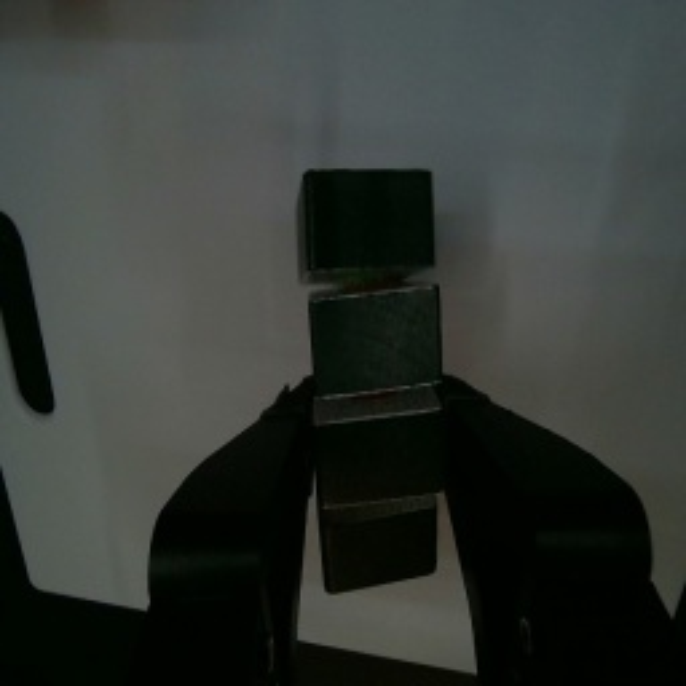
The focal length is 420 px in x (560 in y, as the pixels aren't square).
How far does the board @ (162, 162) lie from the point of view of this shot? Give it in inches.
6.7 inches.
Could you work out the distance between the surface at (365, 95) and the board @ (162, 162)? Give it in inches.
3.4 inches.
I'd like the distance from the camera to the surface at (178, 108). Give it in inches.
6.5 inches.
